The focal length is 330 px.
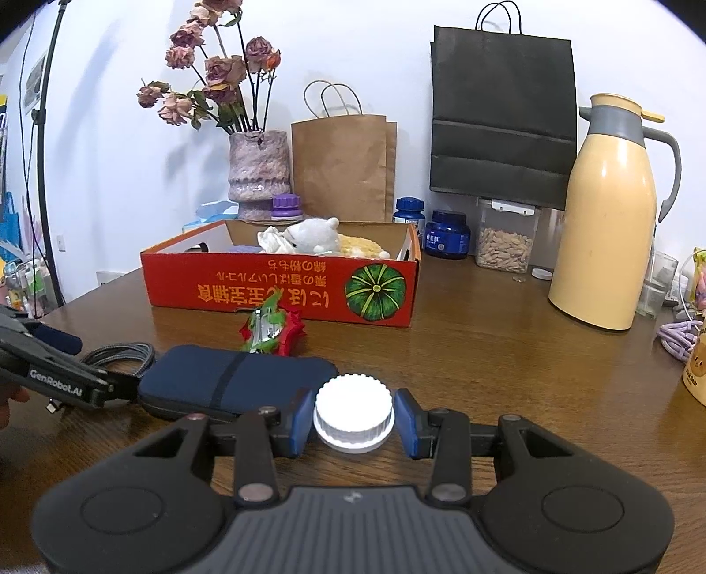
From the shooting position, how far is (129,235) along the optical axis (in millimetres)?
916

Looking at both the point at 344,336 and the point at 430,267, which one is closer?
the point at 344,336

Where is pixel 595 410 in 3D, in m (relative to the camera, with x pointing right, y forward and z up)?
(0.198, 0.208, -0.075)

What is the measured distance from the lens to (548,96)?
376 mm

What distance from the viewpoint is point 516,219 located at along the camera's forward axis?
49.6cm

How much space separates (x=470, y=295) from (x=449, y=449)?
0.382 metres

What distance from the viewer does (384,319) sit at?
329 millimetres

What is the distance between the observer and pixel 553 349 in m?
0.297

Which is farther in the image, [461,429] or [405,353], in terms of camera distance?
[405,353]

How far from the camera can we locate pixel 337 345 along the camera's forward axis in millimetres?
298

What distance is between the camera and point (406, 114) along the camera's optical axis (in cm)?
56.5

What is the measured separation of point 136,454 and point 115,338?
1.013 feet

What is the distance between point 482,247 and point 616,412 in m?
0.392

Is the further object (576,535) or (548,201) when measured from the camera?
(548,201)

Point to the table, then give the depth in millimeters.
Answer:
(508,353), 290 millimeters

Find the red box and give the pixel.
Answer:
(283, 287)

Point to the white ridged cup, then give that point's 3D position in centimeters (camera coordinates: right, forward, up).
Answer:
[353,413], at (0.0, 13.2, -3.9)

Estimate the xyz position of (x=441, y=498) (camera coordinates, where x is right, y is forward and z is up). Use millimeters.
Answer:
(17, 55, -35)

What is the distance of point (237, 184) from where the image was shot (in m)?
0.594

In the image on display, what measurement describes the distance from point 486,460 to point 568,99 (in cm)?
55.6
